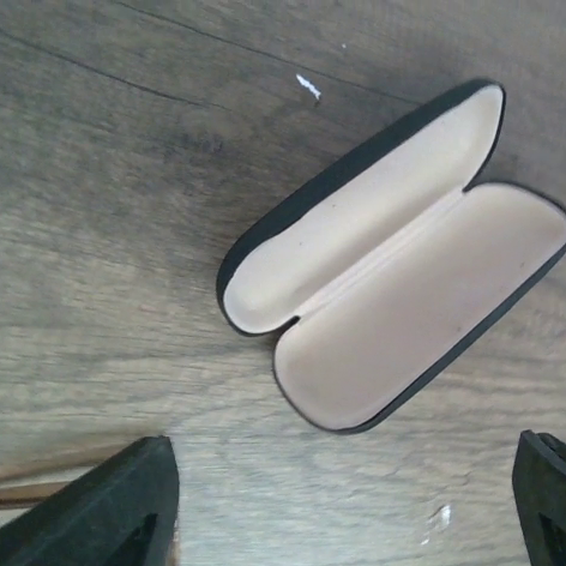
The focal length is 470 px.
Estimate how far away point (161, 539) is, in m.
0.09
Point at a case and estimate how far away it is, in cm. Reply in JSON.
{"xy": [387, 264], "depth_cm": 22.9}
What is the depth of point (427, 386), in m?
0.25
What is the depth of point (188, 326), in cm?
20.7
